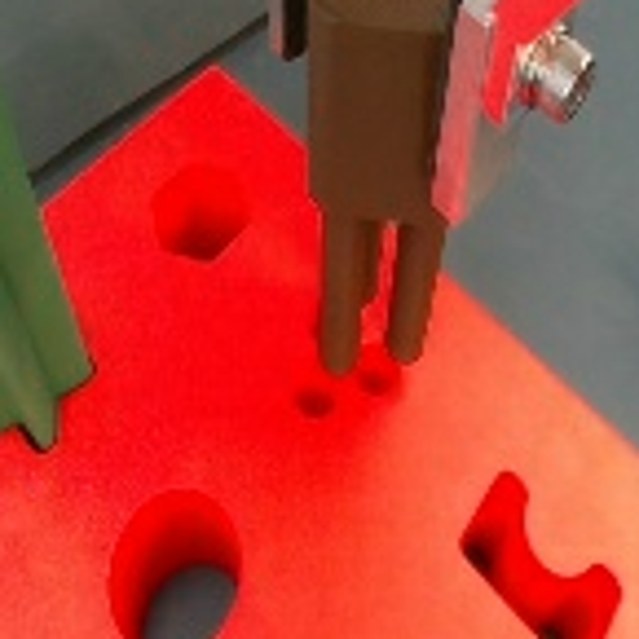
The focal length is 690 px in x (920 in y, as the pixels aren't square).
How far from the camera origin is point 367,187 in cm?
13.8

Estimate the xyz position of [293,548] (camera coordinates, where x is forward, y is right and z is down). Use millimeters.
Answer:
(200, -7, 48)

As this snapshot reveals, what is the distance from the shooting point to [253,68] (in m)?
0.351

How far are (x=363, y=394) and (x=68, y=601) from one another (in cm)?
9.4

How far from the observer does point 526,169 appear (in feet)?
1.082

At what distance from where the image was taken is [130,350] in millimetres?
223

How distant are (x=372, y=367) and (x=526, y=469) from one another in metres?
0.056

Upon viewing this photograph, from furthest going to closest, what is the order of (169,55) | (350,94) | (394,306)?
(169,55)
(394,306)
(350,94)

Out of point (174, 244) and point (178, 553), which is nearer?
point (178, 553)

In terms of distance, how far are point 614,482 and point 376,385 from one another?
0.079 metres

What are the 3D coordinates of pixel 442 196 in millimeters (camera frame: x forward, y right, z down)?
(126, 23, -17)

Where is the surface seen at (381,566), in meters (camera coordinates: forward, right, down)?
(0.198, 0.017, 0.051)

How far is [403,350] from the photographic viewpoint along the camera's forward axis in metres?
0.195

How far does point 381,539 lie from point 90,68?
0.706ft

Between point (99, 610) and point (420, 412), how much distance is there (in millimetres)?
101

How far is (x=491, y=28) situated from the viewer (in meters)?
0.099

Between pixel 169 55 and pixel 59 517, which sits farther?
pixel 169 55

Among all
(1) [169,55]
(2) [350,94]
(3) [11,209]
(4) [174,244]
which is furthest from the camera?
(1) [169,55]

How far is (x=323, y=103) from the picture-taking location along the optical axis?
0.416 feet

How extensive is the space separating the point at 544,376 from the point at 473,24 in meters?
0.142

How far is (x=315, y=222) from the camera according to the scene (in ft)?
0.813

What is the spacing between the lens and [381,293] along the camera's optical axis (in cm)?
23.2
